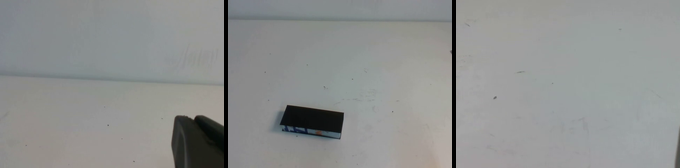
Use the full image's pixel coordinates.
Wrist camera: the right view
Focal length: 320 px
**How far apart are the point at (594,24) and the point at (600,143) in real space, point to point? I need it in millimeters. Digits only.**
209

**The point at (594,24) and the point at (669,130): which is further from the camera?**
point at (594,24)

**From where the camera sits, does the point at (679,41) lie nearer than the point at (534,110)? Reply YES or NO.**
NO.

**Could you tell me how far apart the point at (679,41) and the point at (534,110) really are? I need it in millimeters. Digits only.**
199

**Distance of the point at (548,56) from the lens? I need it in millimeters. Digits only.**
391

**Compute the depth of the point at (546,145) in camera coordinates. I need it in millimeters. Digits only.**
286

